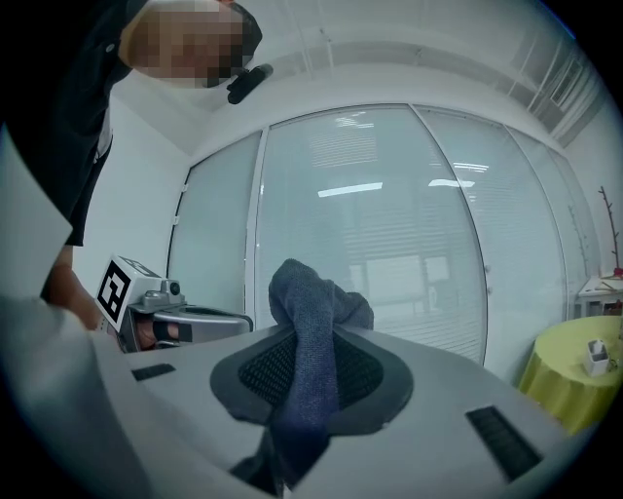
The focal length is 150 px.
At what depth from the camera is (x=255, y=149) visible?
89.5 cm

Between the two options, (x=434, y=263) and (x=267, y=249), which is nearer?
(x=434, y=263)

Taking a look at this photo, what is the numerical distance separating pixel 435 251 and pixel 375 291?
0.312 m

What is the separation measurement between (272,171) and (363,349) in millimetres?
962

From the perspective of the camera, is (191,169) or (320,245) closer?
(320,245)

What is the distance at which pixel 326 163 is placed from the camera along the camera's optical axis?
0.732 meters

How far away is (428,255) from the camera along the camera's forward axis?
0.517 m

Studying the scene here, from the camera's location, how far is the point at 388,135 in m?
0.674

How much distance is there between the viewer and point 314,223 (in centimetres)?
67.7

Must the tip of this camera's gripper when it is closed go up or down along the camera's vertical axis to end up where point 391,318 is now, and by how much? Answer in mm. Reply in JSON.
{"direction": "down", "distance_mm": 215}

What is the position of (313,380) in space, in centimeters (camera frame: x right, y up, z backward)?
(0.2, -8.6, -7.9)

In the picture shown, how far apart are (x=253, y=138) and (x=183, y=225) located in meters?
0.896

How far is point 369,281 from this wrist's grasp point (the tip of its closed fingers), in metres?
0.524

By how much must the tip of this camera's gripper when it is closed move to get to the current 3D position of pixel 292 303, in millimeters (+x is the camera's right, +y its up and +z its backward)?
(-6, 16, 8)

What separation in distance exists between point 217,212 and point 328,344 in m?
1.048

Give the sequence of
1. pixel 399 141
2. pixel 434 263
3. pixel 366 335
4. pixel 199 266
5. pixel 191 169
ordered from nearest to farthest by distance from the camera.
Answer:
pixel 366 335, pixel 434 263, pixel 399 141, pixel 199 266, pixel 191 169

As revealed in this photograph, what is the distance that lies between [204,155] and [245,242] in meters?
1.183

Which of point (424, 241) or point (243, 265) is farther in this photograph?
point (243, 265)

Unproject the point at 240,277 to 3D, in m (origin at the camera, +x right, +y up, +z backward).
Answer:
(-0.363, -0.138, -0.710)

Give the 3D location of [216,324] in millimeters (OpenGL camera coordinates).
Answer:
(-97, -75, -126)

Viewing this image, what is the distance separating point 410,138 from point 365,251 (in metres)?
0.740

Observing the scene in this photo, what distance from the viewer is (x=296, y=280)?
0.343 ft

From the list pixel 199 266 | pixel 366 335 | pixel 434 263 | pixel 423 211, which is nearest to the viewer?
pixel 366 335

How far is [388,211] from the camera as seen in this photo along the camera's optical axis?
597mm

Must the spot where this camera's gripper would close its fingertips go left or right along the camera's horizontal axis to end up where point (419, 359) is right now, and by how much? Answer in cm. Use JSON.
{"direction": "right", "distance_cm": 5.3}

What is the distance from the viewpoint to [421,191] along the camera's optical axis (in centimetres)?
57.3

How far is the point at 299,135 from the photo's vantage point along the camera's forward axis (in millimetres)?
835
